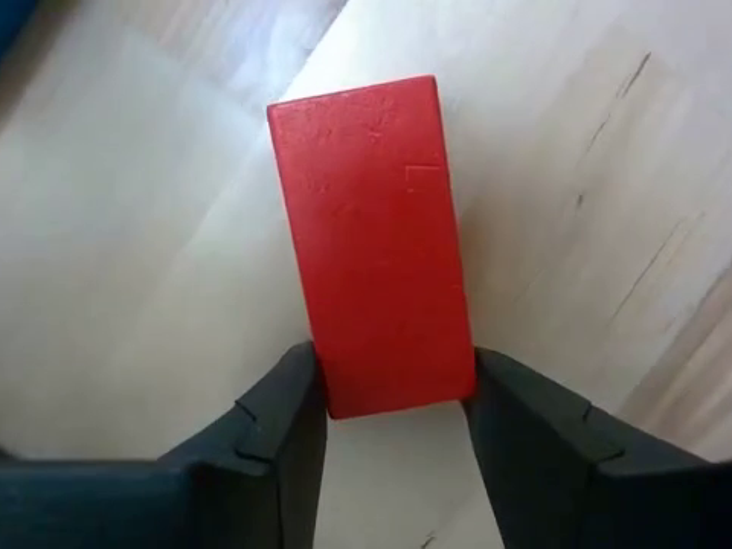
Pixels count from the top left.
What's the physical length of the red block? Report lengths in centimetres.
I make the red block about 5.7 centimeters.
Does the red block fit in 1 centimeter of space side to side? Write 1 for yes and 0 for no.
0
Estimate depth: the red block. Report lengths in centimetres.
It's roughly 8.2 centimeters from the lens.
